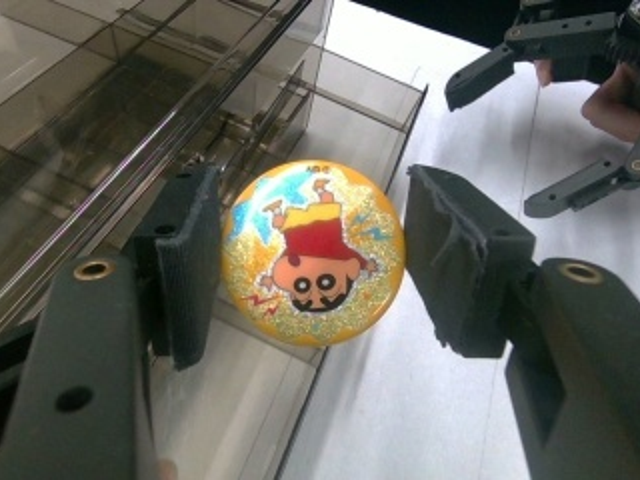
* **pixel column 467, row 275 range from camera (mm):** 78
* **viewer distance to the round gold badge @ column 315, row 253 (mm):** 91
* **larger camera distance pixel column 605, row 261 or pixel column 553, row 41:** pixel column 605, row 261
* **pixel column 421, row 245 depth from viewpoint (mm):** 97
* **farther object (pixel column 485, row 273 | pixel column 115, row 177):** pixel column 115, row 177
